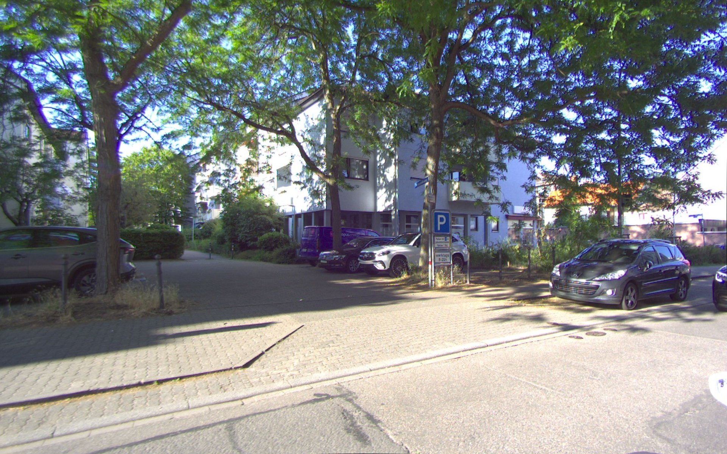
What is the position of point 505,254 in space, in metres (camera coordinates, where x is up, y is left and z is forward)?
(-1.09, -6.31, 16.93)

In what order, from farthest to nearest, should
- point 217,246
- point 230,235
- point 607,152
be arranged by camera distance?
1. point 217,246
2. point 230,235
3. point 607,152

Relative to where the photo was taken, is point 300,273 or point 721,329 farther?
point 300,273

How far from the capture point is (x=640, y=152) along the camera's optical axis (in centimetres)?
972

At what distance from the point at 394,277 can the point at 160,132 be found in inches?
507

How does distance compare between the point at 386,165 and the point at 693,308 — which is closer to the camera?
the point at 693,308

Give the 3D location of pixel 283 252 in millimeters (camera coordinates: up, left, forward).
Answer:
(-1254, 4734, 21192)

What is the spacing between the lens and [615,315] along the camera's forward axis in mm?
7340

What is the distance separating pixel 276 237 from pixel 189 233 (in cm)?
2734

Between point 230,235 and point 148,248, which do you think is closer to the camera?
point 148,248

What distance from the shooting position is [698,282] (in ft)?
39.0

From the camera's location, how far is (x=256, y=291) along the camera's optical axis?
9.54 m

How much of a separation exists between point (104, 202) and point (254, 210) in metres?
18.3

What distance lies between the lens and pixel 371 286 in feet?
34.5

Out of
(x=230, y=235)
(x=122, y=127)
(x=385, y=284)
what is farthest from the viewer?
(x=230, y=235)

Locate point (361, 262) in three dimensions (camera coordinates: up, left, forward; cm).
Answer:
(-114, 16, 1345)

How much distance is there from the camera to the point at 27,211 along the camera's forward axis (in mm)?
25230

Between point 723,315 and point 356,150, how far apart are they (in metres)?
18.9

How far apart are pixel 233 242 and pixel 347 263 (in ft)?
59.8

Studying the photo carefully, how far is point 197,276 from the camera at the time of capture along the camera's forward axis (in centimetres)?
1270

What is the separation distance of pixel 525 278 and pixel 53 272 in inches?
493

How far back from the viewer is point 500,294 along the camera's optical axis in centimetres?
903

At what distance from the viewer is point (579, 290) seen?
8.39 meters
